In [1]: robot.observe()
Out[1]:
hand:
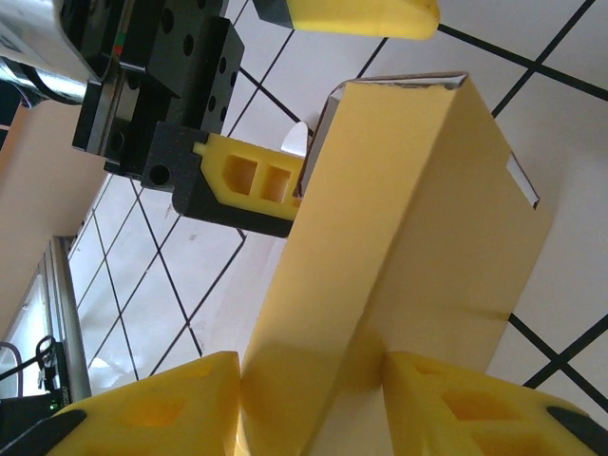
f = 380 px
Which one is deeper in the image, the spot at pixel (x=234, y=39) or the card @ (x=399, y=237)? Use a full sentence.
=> Seen from the camera, of the card @ (x=399, y=237) and the spot at pixel (x=234, y=39) the further one is the spot at pixel (x=234, y=39).
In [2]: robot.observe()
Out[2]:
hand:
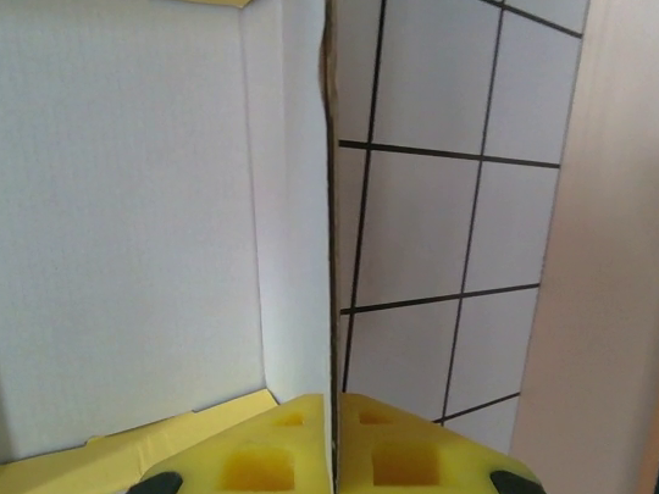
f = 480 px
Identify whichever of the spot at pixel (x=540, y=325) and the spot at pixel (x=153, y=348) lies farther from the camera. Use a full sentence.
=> Depth comparison of the spot at pixel (x=540, y=325) and the spot at pixel (x=153, y=348): the farther is the spot at pixel (x=540, y=325).
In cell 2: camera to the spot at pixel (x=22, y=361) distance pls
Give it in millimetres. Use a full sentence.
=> The scene depth at the spot at pixel (x=22, y=361) is 200mm.
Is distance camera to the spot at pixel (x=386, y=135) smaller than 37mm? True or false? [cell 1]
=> false
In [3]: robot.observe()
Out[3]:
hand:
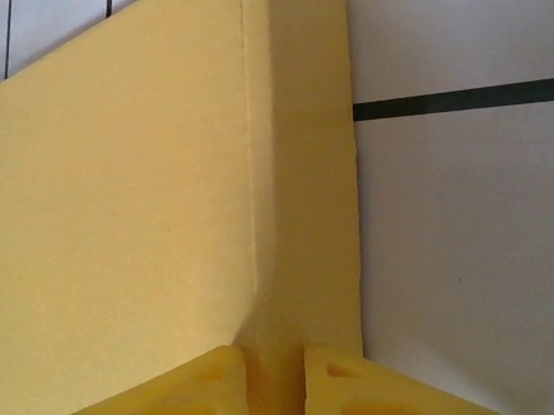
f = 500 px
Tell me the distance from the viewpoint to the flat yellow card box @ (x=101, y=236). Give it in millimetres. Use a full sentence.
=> The range from the camera to the flat yellow card box @ (x=101, y=236) is 126mm.
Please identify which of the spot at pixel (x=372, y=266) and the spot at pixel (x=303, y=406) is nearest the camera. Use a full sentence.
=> Comparing how far the spot at pixel (x=372, y=266) and the spot at pixel (x=303, y=406) are from the camera, the nearer is the spot at pixel (x=303, y=406).
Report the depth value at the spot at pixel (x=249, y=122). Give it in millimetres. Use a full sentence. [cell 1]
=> Seen from the camera, the spot at pixel (x=249, y=122) lies at a depth of 338mm.
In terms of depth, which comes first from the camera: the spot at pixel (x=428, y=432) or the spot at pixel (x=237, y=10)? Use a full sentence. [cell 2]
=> Depth-wise, of the spot at pixel (x=428, y=432) and the spot at pixel (x=237, y=10), the nearer is the spot at pixel (x=428, y=432).
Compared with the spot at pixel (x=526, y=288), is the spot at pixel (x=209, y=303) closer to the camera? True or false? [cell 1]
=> false
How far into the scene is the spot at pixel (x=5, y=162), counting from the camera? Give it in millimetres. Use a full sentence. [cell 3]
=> The spot at pixel (x=5, y=162) appears at a camera distance of 164mm.
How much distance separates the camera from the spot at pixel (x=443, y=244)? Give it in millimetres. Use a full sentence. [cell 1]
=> The spot at pixel (x=443, y=244) has a depth from the camera of 90mm.
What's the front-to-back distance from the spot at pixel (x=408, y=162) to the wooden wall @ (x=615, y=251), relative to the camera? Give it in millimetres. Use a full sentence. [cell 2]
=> The difference in camera distance, the wooden wall @ (x=615, y=251) minus the spot at pixel (x=408, y=162), is 60mm.
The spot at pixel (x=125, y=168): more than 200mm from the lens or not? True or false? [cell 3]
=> false
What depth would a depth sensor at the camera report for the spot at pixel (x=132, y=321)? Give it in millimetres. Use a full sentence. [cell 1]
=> In camera coordinates, the spot at pixel (x=132, y=321) has a depth of 411mm.
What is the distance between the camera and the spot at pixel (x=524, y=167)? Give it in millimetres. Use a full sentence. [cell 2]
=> Along the camera's viewing axis, the spot at pixel (x=524, y=167) is 366mm out.
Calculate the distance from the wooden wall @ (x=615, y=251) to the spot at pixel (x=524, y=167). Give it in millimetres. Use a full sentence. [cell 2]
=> The spot at pixel (x=524, y=167) lies at a distance from the wooden wall @ (x=615, y=251) of about 91mm.
